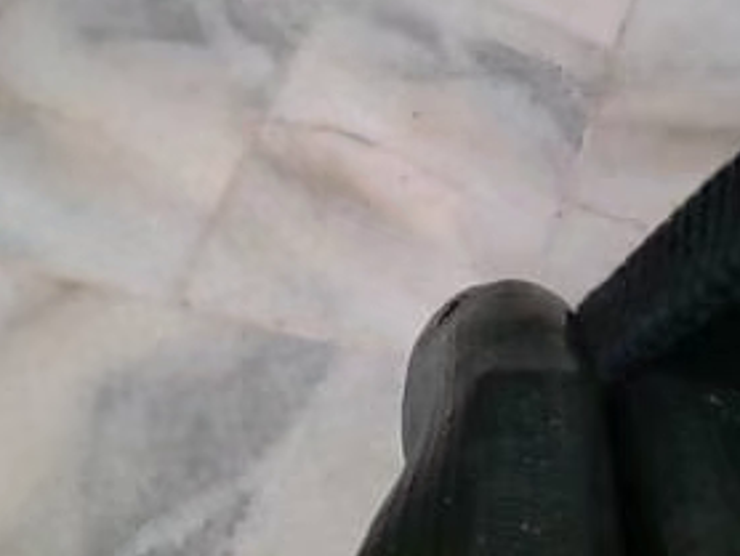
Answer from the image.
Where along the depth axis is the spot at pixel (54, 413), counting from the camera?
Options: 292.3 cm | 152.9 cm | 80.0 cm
80.0 cm
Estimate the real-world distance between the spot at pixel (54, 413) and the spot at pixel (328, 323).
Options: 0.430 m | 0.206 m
0.206 m
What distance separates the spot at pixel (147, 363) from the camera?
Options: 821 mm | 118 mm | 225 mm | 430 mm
821 mm
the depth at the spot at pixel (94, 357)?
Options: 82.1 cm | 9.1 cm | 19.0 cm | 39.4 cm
82.1 cm
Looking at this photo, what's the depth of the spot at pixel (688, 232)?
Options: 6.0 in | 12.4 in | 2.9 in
2.9 in
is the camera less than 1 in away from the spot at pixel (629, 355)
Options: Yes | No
No
